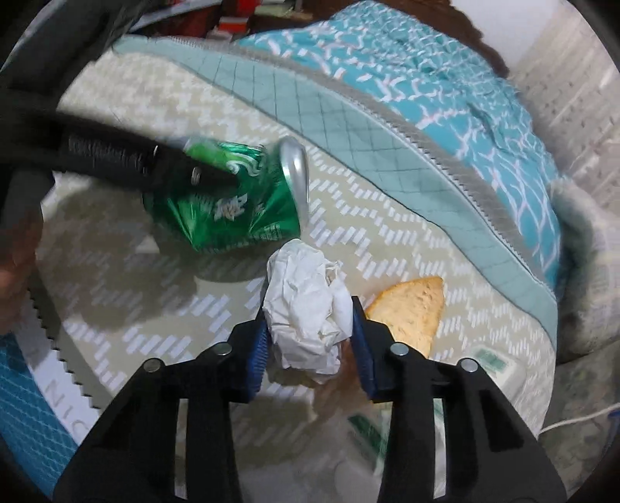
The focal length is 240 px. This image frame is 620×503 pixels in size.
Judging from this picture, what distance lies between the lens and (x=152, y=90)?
17.7 cm

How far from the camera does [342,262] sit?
143 millimetres

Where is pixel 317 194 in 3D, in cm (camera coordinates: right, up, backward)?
(0.6, 3.8, -16.4)

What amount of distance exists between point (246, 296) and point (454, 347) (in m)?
0.14

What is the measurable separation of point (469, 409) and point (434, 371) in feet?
0.08

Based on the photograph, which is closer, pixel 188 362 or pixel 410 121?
pixel 188 362

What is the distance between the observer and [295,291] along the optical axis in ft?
0.34

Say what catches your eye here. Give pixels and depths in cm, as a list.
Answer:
- bed (116, 302): 9.5 cm

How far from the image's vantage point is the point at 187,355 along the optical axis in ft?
0.32

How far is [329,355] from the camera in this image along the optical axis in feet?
0.30

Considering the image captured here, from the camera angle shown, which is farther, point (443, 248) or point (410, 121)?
point (410, 121)

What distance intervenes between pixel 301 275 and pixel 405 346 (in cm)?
5.5

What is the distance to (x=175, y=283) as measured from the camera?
0.11m

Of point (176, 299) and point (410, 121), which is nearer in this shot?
point (176, 299)

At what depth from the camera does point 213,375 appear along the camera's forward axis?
64 millimetres

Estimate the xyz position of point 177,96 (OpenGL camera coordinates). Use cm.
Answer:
(-13.6, 16.0, -18.3)

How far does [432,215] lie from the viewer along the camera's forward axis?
190 millimetres

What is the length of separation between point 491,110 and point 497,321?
2.946 ft
